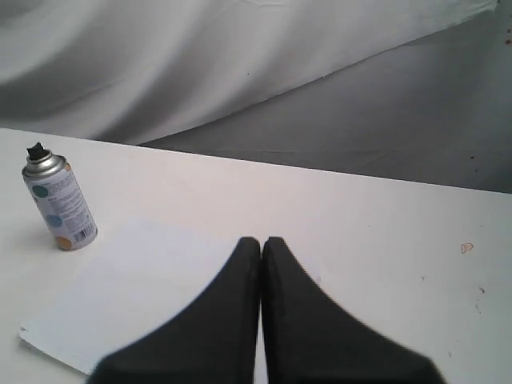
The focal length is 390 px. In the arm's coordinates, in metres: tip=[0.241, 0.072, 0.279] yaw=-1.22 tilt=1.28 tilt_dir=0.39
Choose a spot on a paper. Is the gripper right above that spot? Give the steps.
Paper: at (154, 267)
Going straight down, the gripper lands: below the picture
Offset right in the picture ≈ -0.169 m
Offset up in the picture ≈ 0.276 m
Picture right, in the arm's axes = (cos(yaw), sin(yaw)) = (cos(-1.22), sin(-1.22)) = (0.344, -0.939)
Picture up, in the arm's axes = (-sin(yaw), cos(yaw)) = (0.939, 0.344)
Move = offset right · picture right + offset up · picture up = -0.169 · (0.344, -0.939) + 0.276 · (0.939, 0.344) = (0.201, 0.254) m
New position = tip + move = (0.241, 0.072) + (0.201, 0.254) = (0.442, 0.326) m
Distance to move = √(0.201² + 0.254²) = 0.324 m
Lined up (within 0.02 m)? 0.324 ≥ 0.02, so no
